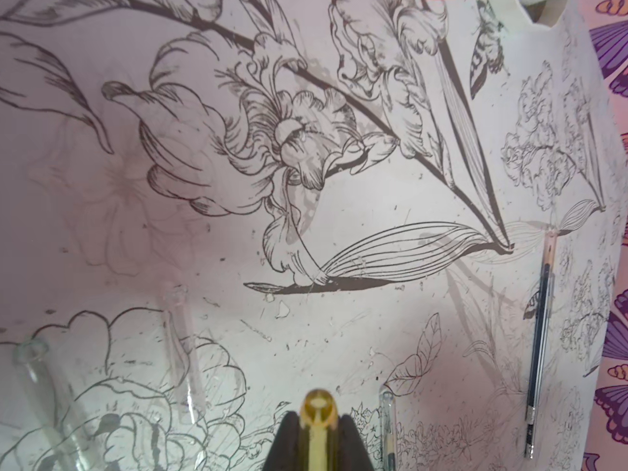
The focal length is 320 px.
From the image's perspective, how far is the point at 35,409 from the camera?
0.328 feet

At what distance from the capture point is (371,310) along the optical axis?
0.190m

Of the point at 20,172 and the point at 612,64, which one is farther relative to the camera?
the point at 612,64

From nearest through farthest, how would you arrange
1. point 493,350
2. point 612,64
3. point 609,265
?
1. point 493,350
2. point 612,64
3. point 609,265

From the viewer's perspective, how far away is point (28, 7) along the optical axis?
0.315 ft

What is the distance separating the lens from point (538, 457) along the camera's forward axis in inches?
15.64

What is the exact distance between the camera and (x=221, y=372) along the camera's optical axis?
0.447 feet

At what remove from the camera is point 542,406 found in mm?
393

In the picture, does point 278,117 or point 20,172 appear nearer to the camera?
point 20,172

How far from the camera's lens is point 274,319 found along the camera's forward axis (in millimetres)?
151

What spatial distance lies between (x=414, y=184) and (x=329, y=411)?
15.5 centimetres

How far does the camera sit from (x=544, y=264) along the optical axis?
0.353 meters

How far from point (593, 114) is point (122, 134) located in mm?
551

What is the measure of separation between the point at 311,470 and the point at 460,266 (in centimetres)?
21.0

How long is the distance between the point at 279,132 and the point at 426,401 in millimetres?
205

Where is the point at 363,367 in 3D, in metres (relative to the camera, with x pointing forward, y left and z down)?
(0.189, -0.029, 0.073)

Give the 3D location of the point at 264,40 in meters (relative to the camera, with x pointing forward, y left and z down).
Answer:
(0.141, 0.021, -0.077)
